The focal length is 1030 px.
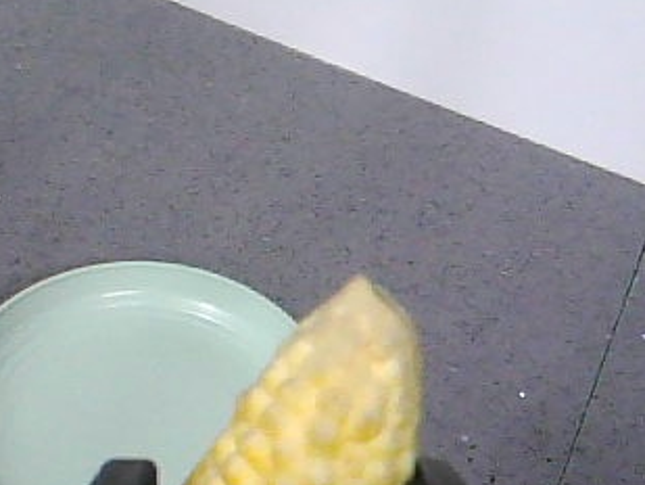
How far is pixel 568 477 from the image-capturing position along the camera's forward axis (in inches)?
22.17

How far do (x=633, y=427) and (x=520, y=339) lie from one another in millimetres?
83

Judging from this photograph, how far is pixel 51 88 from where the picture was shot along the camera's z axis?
744mm

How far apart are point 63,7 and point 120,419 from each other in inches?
16.45

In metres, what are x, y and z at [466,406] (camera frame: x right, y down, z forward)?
(0.082, 0.094, 0.588)

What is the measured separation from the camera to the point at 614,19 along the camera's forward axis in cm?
71.8

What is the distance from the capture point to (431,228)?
0.698m

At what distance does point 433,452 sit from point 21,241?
0.277m

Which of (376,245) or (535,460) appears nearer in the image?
(535,460)

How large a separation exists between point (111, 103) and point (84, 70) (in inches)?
1.76

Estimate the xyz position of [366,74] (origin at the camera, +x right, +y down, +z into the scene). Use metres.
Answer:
(0.034, -0.133, 0.823)

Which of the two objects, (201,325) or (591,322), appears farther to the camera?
(591,322)

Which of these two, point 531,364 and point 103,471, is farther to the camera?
point 531,364

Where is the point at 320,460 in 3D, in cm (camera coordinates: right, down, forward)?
(0.0, 2.2, 10.5)

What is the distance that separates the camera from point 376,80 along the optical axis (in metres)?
0.820

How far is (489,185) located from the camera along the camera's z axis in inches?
29.36

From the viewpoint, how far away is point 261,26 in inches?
33.05

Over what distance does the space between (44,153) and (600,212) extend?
0.389 metres

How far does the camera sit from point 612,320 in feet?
2.177

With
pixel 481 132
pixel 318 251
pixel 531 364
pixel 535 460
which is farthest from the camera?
pixel 481 132

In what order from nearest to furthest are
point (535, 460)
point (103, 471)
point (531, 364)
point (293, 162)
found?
point (103, 471)
point (535, 460)
point (531, 364)
point (293, 162)

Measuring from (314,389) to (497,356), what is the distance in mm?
525

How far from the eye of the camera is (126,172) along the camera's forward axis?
0.688 metres
